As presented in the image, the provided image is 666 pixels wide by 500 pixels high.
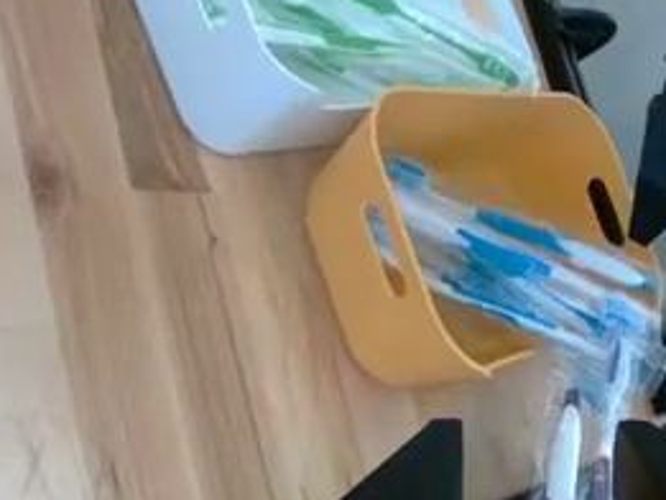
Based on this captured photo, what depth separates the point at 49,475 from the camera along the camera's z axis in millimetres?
323

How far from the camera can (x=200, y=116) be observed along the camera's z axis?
0.410m

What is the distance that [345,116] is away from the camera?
1.344 feet

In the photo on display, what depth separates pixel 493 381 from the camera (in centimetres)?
48.2

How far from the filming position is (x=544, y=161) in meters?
0.521

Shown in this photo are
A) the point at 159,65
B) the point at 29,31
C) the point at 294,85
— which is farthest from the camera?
the point at 159,65

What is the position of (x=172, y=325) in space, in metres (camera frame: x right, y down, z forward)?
(-0.068, 0.034, 0.376)

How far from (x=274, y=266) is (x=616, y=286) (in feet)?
0.651

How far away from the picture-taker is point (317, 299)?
42.8 centimetres

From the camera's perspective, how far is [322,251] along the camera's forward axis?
42.6 centimetres

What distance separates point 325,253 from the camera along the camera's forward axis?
0.424m

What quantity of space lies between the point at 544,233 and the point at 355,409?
0.478 ft

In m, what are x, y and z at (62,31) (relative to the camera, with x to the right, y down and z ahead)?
(-0.118, -0.097, 0.402)

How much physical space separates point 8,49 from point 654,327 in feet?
1.131

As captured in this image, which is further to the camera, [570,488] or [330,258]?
[330,258]

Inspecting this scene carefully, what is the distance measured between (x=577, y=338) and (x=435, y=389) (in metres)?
0.084

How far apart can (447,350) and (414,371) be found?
35mm

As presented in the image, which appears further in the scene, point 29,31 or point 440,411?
point 440,411

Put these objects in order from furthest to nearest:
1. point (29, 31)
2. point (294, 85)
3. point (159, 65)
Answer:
1. point (159, 65)
2. point (29, 31)
3. point (294, 85)

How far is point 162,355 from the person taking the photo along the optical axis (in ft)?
1.209

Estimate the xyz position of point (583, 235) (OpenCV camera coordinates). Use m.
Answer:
(0.162, -0.009, 0.517)

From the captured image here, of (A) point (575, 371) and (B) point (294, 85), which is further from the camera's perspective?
(A) point (575, 371)

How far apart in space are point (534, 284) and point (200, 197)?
0.179 metres
